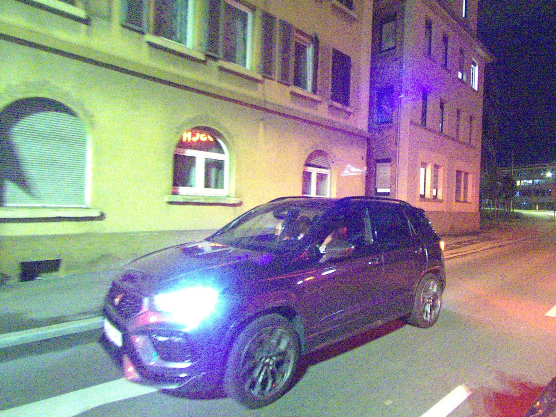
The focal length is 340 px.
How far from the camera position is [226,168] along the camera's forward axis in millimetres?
8728

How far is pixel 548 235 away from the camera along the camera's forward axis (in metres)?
17.5

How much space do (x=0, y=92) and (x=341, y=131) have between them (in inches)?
339

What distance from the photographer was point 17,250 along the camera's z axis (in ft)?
18.8

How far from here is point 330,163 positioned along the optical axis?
36.9 ft

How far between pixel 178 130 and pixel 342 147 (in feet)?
18.9

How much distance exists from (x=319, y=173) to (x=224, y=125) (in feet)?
13.9

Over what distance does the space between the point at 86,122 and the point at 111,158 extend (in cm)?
73

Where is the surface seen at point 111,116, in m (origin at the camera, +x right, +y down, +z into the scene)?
(-3.16, -1.68, 6.66)

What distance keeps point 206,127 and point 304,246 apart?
4832 millimetres

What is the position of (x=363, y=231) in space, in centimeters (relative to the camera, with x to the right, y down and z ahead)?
(98, 26, 391)

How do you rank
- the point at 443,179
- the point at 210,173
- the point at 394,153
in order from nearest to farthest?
1. the point at 210,173
2. the point at 394,153
3. the point at 443,179

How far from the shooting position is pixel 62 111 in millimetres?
6300

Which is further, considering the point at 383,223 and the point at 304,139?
the point at 304,139

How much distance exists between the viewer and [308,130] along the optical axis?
33.6ft

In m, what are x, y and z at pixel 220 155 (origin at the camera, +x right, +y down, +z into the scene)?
(-1.41, -1.28, 8.57)

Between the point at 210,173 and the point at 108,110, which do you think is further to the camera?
the point at 210,173

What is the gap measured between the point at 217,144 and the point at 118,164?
2676 millimetres

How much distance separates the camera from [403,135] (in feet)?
47.4

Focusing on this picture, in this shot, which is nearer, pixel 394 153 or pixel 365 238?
pixel 365 238

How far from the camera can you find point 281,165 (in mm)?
9578

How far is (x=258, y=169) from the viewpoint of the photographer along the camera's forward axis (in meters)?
9.07

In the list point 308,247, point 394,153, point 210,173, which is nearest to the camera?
point 308,247
